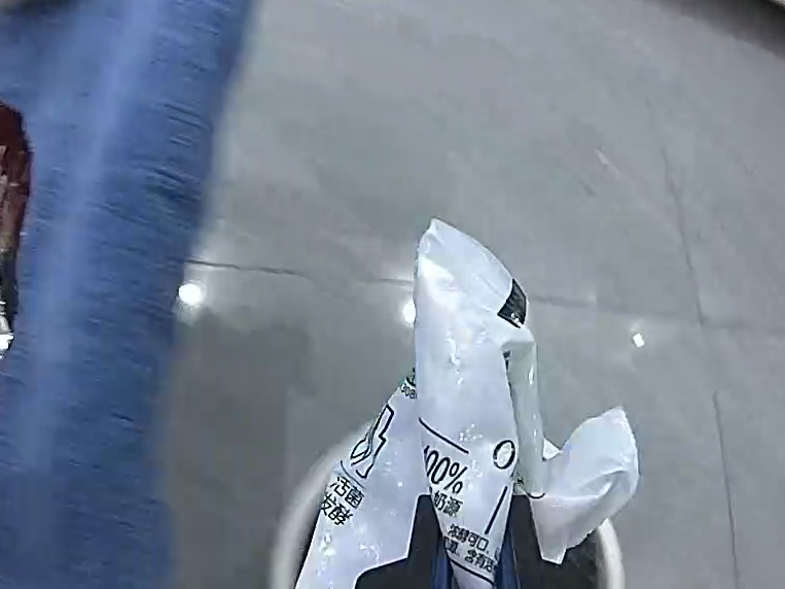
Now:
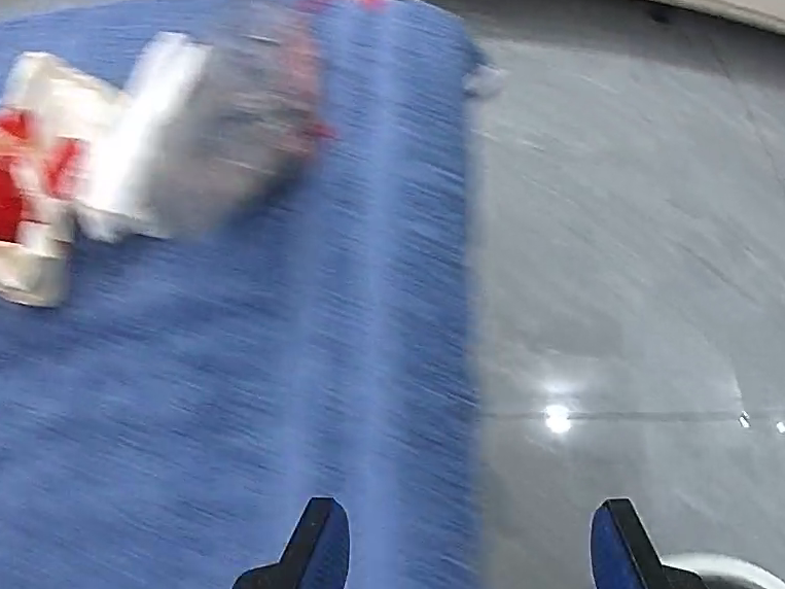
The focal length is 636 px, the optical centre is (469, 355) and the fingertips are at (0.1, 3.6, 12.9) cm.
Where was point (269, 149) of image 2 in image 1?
out of view
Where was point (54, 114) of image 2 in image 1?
out of view
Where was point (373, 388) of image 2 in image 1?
[90, 165]
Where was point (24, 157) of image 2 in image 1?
out of view
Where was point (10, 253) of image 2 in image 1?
out of view
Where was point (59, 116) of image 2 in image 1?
out of view
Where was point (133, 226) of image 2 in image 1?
out of view
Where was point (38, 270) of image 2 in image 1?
out of view
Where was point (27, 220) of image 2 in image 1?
out of view
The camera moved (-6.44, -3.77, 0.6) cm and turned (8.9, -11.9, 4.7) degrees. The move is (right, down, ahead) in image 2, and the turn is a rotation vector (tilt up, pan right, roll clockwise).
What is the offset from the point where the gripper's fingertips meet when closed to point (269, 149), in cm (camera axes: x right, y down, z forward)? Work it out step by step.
Match in image 1: out of view, so can't triangulate
Depth by eye ≈ 23.4 cm
Right of the camera ≈ -7.9 cm
Down from the camera ≈ -8.2 cm
Offset = (right, down, depth) - fingertips = (-7.9, -8.2, 23.4) - (0.1, 3.6, 12.9) = (-8.0, -11.8, 10.5) cm
Would closing now pinch that exact spot? no
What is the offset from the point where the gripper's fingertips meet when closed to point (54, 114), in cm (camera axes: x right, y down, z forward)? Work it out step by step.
Match in image 1: out of view, so can't triangulate
Depth by eye ≈ 22.9 cm
Right of the camera ≈ -18.9 cm
Down from the camera ≈ -11.0 cm
Offset = (right, down, depth) - fingertips = (-18.9, -11.0, 22.9) - (0.1, 3.6, 12.9) = (-19.0, -14.6, 10.0) cm
Would closing now pinch that exact spot? no
